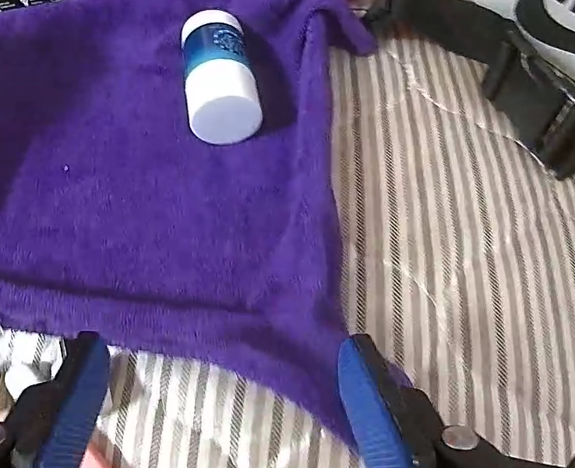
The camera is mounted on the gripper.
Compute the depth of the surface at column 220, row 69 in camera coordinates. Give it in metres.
0.224 metres
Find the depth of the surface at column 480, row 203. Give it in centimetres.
23.0 centimetres
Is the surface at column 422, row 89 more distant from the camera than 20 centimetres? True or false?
true
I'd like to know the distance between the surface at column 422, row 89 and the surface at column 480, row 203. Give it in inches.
3.3 inches
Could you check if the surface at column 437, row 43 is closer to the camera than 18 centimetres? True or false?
false
